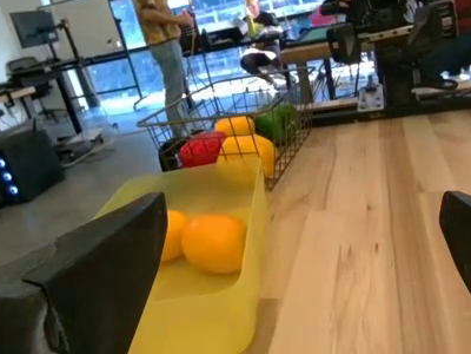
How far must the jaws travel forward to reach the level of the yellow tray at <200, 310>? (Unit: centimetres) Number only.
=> 11.5
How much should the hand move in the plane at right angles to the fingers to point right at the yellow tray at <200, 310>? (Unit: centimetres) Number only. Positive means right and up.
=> [-5.8, -14.5]
